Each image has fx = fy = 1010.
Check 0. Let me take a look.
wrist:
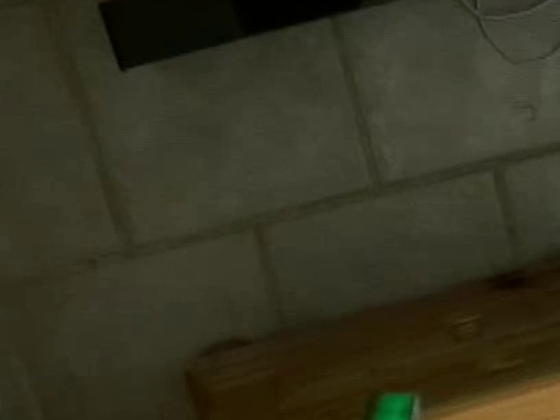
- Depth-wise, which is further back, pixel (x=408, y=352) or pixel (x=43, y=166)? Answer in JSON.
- {"result": "pixel (x=43, y=166)"}
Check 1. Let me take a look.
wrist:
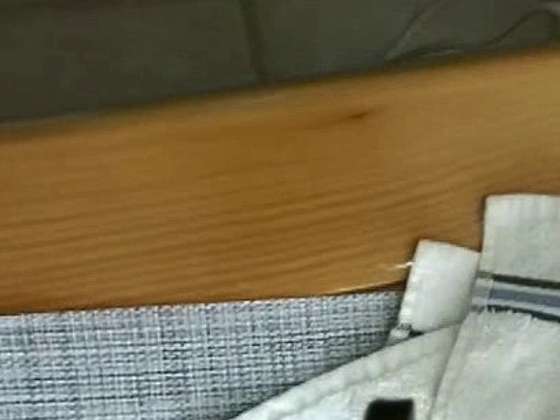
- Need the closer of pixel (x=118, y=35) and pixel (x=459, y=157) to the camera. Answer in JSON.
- {"result": "pixel (x=459, y=157)"}
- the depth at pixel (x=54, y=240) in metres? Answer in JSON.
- {"result_m": 0.41}
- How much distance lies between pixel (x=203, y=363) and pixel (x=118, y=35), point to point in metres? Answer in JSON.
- {"result_m": 0.71}
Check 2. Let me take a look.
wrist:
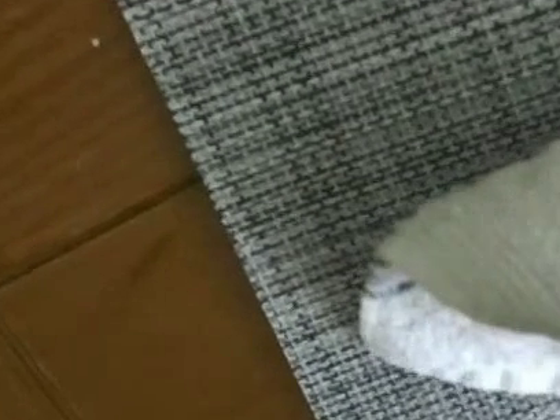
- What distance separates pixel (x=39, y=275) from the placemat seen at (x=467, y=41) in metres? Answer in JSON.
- {"result_m": 0.11}
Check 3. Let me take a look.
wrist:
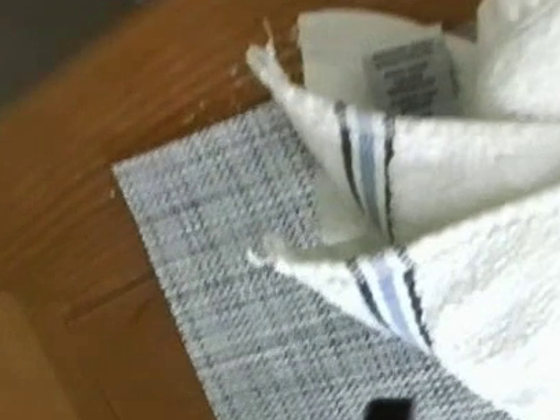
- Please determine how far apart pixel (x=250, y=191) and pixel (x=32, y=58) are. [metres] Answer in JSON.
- {"result_m": 0.65}
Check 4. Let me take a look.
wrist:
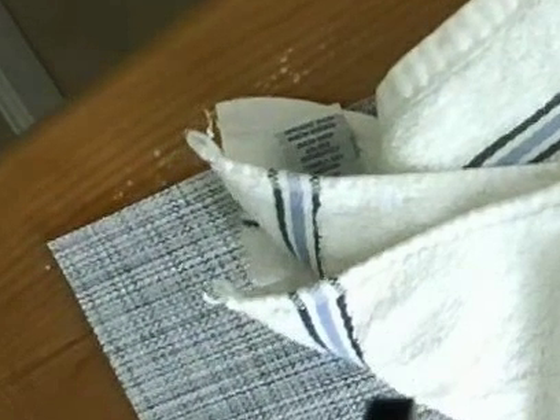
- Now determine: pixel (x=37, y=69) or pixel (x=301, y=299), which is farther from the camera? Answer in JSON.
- {"result": "pixel (x=37, y=69)"}
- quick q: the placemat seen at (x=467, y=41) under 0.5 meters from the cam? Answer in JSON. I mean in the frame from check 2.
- {"result": true}
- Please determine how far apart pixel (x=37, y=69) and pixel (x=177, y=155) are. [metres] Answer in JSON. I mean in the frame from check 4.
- {"result_m": 0.84}
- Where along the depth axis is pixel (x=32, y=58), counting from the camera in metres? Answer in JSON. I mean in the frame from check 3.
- {"result_m": 0.99}
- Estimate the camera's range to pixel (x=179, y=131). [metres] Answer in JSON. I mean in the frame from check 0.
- {"result_m": 1.30}
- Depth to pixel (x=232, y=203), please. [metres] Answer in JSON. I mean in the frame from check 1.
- {"result_m": 0.41}
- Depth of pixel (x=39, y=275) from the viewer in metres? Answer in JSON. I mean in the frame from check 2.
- {"result_m": 0.25}
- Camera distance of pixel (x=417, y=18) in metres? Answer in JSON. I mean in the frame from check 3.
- {"result_m": 0.33}
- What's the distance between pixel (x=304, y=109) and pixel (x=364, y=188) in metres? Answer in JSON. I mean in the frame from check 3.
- {"result_m": 0.03}
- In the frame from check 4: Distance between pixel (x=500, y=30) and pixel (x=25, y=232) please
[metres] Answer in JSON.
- {"result_m": 0.25}
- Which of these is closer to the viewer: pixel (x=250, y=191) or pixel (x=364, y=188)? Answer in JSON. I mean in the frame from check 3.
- {"result": "pixel (x=364, y=188)"}
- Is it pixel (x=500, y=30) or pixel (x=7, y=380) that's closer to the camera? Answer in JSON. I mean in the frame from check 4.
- {"result": "pixel (x=500, y=30)"}
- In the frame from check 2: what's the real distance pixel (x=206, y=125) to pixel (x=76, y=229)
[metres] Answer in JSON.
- {"result_m": 0.04}
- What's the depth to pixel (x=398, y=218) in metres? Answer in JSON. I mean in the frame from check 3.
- {"result_m": 0.28}
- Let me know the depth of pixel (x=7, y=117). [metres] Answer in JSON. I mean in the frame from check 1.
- {"result_m": 1.08}
